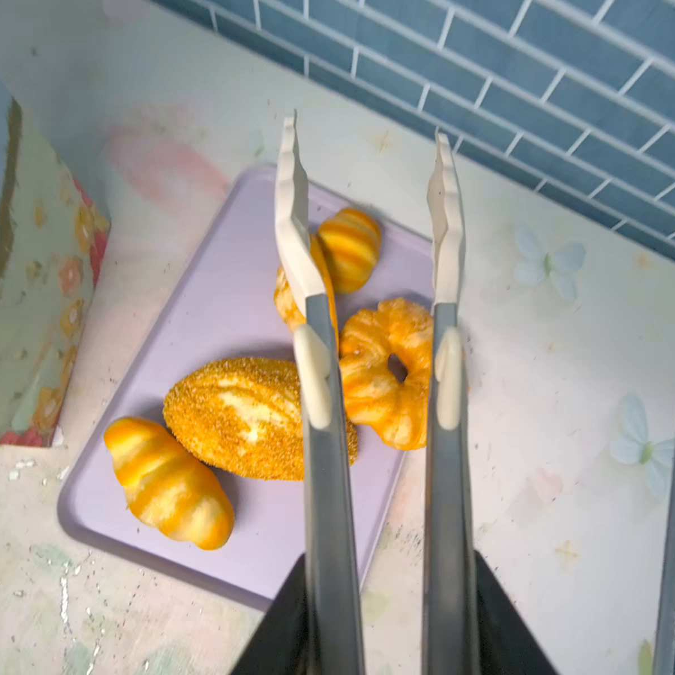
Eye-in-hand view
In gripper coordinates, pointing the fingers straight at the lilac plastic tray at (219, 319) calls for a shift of 16.3 cm to the left and 5.7 cm down.
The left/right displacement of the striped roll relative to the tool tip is 3.0 cm to the left.
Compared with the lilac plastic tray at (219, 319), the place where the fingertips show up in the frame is lower.
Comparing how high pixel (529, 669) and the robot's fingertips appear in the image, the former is lower.
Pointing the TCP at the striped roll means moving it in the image up.
